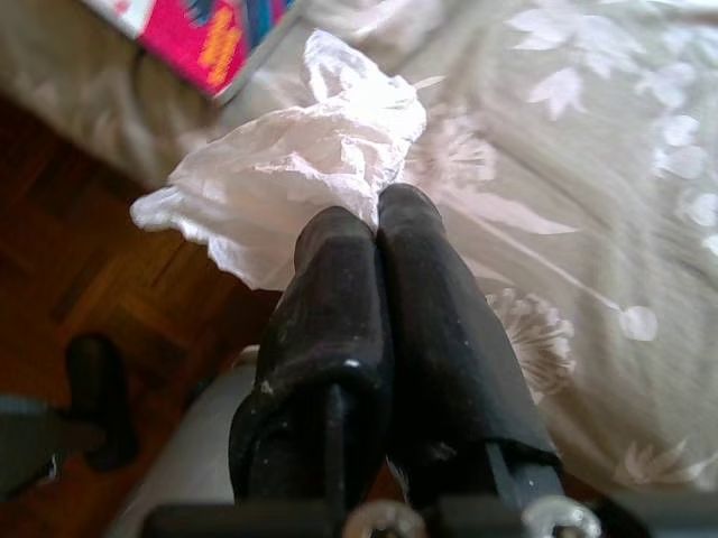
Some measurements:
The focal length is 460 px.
How far is the spot at pixel 595,152 from me, looking through this camera in cm? Answer in a sentence.
That's 26.8 centimetres.

In three-dimensional space, how far apart are the spot at pixel 576,239 and the spot at pixel 595,152 in cm? Tell me briefly.
Around 5.3 centimetres.

quick q: the spot at pixel 662,299 under 49 centimetres from the cam? Reply YES or NO.
YES

the spot at pixel 505,285 further than 17 centimetres from cam
Reply YES or NO.
YES

Depth of the spot at pixel 570,419 from the viewer in cm? Tell me briefly.
Somewhere near 29.5 centimetres.

I want to know how far the spot at pixel 532,47 is from the camera. Answer in cm. Tell me briefly.
Maybe 26.1 centimetres.

How far away from the viewer does the spot at pixel 636,391 sit in cm? Answer in a sentence.
The spot at pixel 636,391 sits about 29.0 centimetres away.

Compute the depth of the spot at pixel 576,239 in camera coordinates. Answer in cm. Answer in a sentence.
The camera is 27.1 centimetres from the spot at pixel 576,239.

